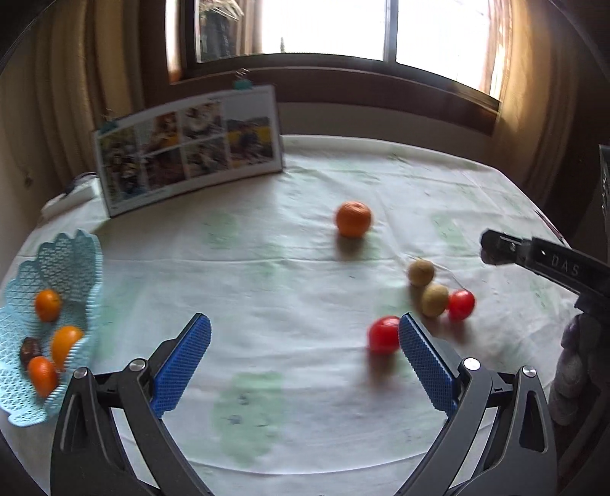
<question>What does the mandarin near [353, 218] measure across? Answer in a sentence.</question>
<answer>From the image, the width of the mandarin near [353, 218] is estimated at 3.9 cm.</answer>
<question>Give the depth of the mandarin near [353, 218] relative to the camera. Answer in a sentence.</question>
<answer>The mandarin near [353, 218] has a depth from the camera of 22.6 cm.</answer>
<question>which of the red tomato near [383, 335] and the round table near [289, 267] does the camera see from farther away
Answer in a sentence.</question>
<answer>Measured from the camera, the farther of the red tomato near [383, 335] and the round table near [289, 267] is the round table.</answer>
